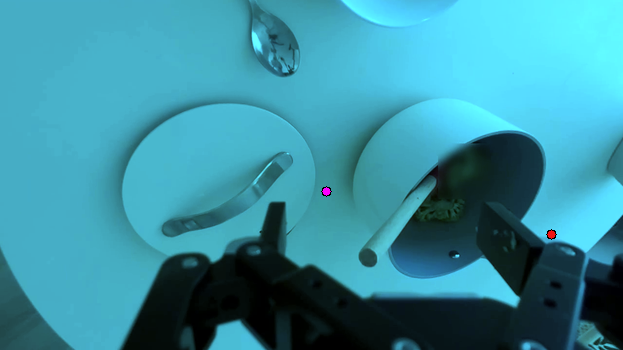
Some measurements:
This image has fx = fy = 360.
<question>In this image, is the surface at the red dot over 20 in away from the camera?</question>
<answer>yes</answer>
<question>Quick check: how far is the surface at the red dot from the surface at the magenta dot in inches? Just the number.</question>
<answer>23.5</answer>
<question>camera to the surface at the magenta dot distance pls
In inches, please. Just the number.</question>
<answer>18.2</answer>
